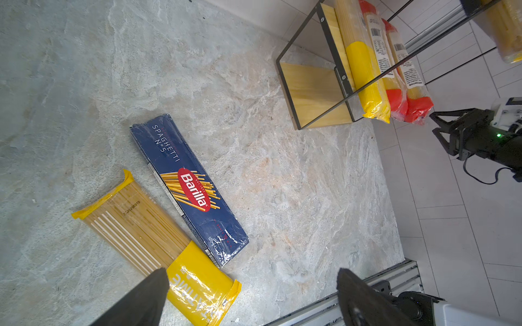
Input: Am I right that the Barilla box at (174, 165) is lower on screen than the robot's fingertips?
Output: no
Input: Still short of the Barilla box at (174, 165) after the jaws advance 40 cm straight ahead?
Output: no
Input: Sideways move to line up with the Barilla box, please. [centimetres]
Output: 13.6 to the left
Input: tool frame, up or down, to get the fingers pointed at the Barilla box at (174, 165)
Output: down
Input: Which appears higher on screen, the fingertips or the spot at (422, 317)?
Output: the fingertips
